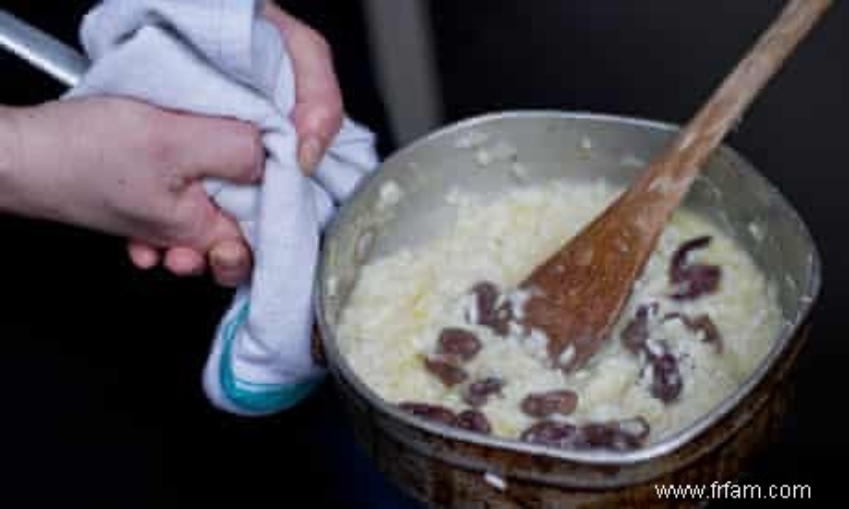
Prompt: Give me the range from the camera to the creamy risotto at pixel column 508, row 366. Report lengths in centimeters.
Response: 63.0

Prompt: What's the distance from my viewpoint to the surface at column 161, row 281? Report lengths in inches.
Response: 27.4

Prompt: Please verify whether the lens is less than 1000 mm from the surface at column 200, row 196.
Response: Yes

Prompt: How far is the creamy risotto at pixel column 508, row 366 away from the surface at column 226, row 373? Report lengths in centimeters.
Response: 10.7

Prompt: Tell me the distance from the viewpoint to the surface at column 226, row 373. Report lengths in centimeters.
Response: 63.8

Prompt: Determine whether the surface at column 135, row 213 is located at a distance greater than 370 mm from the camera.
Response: Yes

